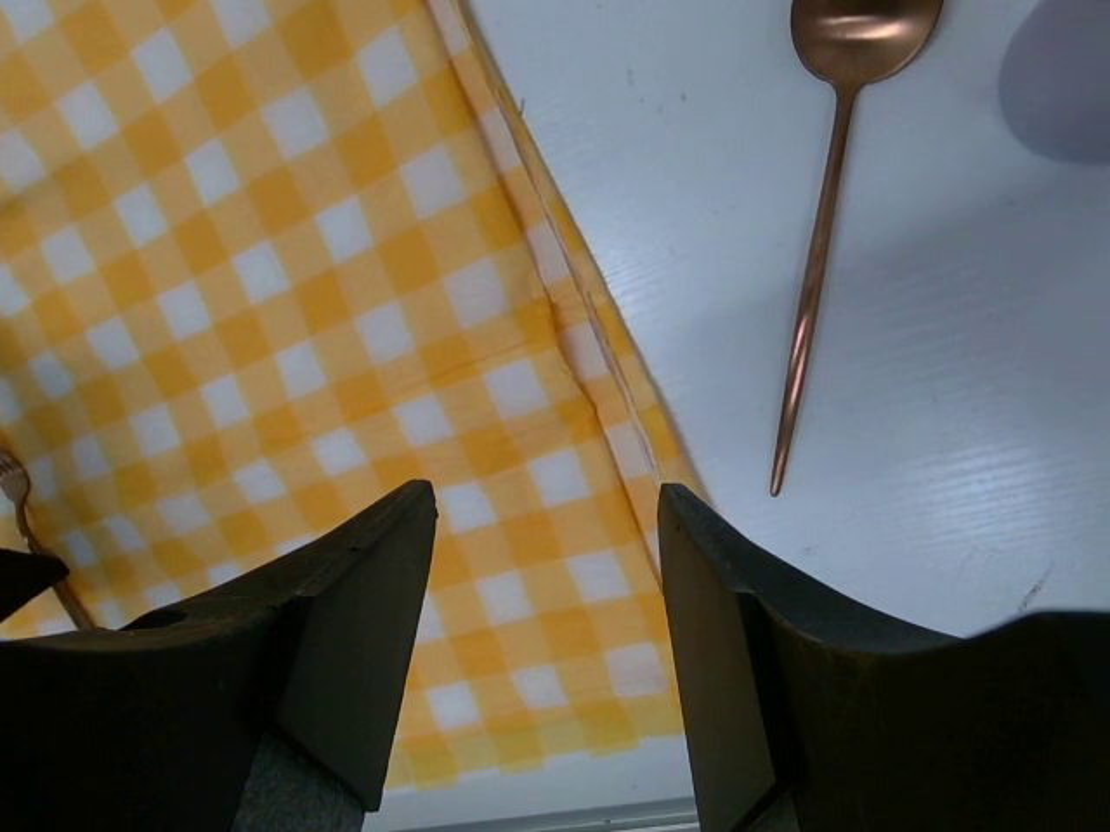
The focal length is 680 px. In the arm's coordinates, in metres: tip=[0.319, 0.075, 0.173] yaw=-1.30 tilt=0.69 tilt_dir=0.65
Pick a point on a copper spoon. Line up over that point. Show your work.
Copper spoon: at (854, 44)
Where the gripper would land: (665, 372)
Gap right in the image ≈ 0.066 m
Gap up in the image ≈ 0.125 m
Image right, in the arm's axes = (cos(yaw), sin(yaw)) = (cos(-1.30), sin(-1.30)) = (0.267, -0.964)
Image up, in the arm's axes = (-sin(yaw), cos(yaw)) = (0.964, 0.267)
Move = gap right × image right + gap up × image up = 0.066 × (0.267, -0.964) + 0.125 × (0.964, 0.267) = (0.138, -0.030) m
New position = tip + move = (0.319, 0.075) + (0.138, -0.030) = (0.457, 0.045) m
Distance to move = √(0.138² + (-0.030)²) = 0.141 m
Already lined up (within 0.02 m)? 0.141 ≥ 0.02, so no
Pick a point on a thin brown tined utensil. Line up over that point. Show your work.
Thin brown tined utensil: at (13, 475)
Where the gripper would land: (665, 372)
Gap right in the image ≈ -0.389 m
Gap up in the image ≈ -0.083 m
Image right, in the arm's axes = (cos(yaw), sin(yaw)) = (cos(-1.30), sin(-1.30)) = (0.267, -0.964)
Image up, in the arm's axes = (-sin(yaw), cos(yaw)) = (0.964, 0.267)
Move = gap right × image right + gap up × image up = -0.389 × (0.267, -0.964) + (-0.083) × (0.964, 0.267) = (-0.184, 0.353) m
New position = tip + move = (0.319, 0.075) + (-0.184, 0.353) = (0.135, 0.428) m
Distance to move = √((-0.184)² + 0.353²) = 0.398 m
Already lined up (within 0.02 m)? 0.398 ≥ 0.02, so no
